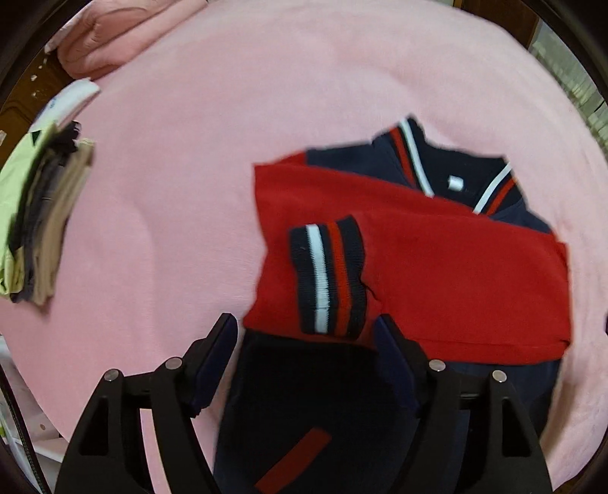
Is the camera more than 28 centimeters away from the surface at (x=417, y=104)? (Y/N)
N
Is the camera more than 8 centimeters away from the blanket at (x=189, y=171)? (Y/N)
Y
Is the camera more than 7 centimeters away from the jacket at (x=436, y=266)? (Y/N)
Y
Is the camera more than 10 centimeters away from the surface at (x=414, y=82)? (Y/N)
Y
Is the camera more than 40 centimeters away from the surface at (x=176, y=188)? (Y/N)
N
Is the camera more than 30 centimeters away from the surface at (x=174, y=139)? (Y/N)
N
